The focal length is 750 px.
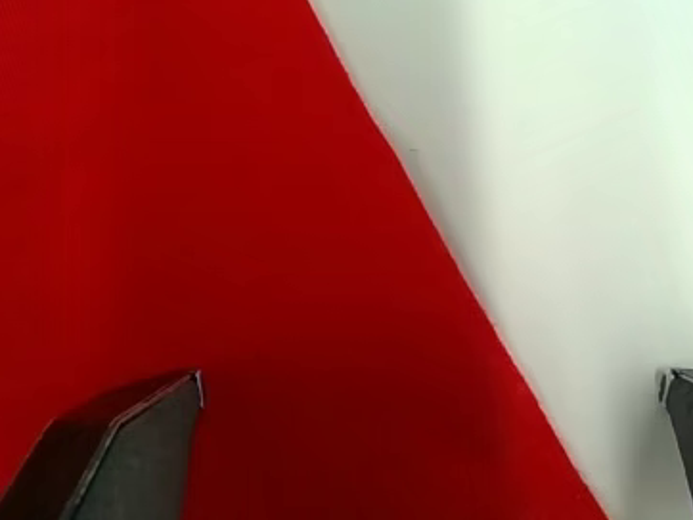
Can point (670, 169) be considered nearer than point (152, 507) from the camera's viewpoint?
No

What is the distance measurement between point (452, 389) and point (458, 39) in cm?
4.9

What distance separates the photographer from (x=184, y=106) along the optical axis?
0.331 ft

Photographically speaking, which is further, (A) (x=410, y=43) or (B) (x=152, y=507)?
(A) (x=410, y=43)

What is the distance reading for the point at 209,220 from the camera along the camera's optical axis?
3.86 inches

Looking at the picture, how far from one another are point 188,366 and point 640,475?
6.2cm

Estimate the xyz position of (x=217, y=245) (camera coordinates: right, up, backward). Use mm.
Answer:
(-16, 2, -98)

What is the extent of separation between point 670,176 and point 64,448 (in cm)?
8.3

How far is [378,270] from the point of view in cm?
9.7

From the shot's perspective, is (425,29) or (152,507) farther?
(425,29)

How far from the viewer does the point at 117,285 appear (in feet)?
0.323

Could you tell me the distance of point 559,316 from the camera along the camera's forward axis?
0.100 meters

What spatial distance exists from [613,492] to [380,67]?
0.067 meters

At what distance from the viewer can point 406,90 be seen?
106mm

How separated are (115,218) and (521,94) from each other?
2.27 inches

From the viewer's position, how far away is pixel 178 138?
10.0 centimetres

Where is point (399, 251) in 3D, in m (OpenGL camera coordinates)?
(0.007, 0.001, -0.099)

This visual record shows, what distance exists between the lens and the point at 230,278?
97 millimetres

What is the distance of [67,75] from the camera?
102mm

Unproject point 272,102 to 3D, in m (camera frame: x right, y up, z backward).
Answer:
(-0.010, 0.021, -0.103)

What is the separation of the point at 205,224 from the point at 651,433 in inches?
2.58
